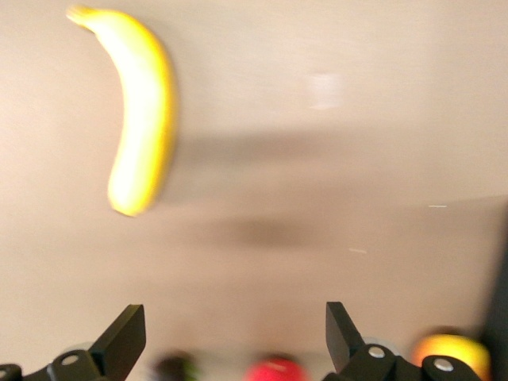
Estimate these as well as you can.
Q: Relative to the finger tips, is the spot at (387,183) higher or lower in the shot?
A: higher
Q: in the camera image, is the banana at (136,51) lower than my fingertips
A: no
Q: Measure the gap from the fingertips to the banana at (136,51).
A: approx. 0.230 metres
